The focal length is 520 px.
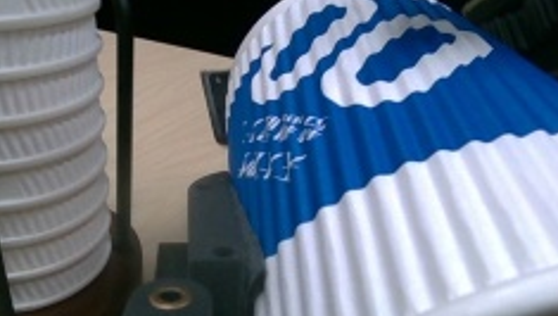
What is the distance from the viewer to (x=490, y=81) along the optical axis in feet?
0.285

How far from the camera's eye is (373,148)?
8.2 cm

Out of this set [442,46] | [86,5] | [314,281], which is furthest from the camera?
[86,5]

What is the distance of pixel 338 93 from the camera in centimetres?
9.4

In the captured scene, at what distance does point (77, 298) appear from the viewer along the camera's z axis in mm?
192

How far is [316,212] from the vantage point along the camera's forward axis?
7.9 centimetres

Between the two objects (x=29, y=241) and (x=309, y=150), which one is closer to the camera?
(x=309, y=150)

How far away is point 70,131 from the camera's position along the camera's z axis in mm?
168

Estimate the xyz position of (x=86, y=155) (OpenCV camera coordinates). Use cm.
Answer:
(-7.0, -0.1, 18.0)

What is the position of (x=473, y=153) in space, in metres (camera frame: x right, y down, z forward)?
(0.026, 0.000, 0.075)

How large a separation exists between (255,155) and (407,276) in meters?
0.041

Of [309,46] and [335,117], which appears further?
[309,46]

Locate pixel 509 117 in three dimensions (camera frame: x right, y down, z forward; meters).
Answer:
(0.032, -0.006, 0.079)

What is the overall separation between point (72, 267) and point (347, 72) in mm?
142

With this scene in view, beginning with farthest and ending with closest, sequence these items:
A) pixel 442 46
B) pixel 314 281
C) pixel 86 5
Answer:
pixel 86 5 > pixel 442 46 > pixel 314 281

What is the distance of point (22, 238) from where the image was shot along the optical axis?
16.7 cm

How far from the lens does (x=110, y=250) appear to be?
22.0 centimetres

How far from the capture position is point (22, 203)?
162 millimetres

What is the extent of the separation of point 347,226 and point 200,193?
0.114 feet

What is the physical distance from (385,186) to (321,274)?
15mm

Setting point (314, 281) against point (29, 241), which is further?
point (29, 241)
